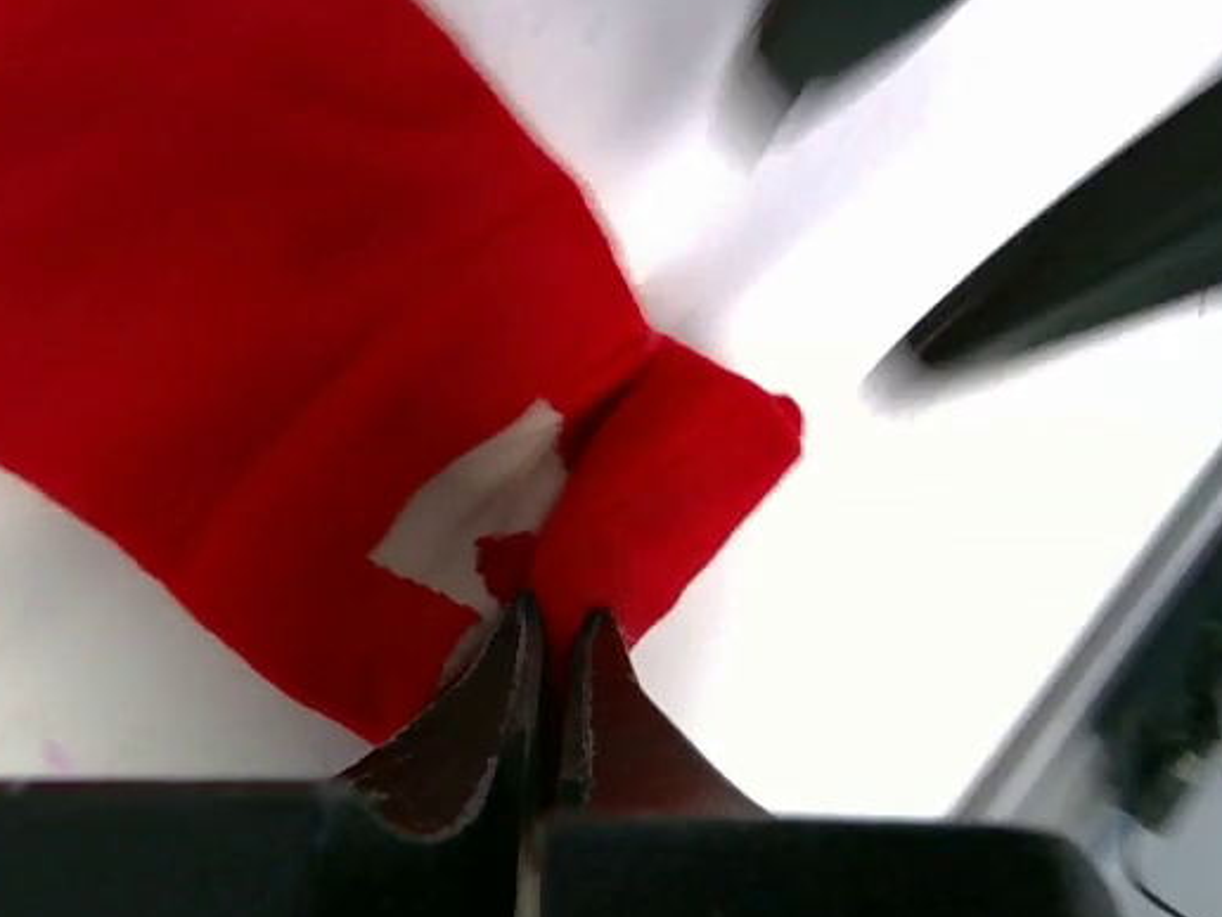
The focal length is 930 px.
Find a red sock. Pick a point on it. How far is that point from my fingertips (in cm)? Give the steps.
Where the fingertips would meet: at (570, 628), depth ~ 14.9 cm
Red sock: at (214, 249), depth ~ 12.4 cm
Forward = object depth - fingertip depth = 12.4 - 14.9 = -2.5 cm
Right of the fingertips ~ -4.7 cm
Down from the fingertips ~ -5.4 cm
Distance = sqrt(forward**2 + right**2 + down**2) = sqrt((-2.5)**2 + (-4.7)**2 + (-5.4)**2) = 7.6 cm
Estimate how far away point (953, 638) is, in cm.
24.0
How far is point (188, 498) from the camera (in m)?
0.128
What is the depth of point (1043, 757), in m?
0.278
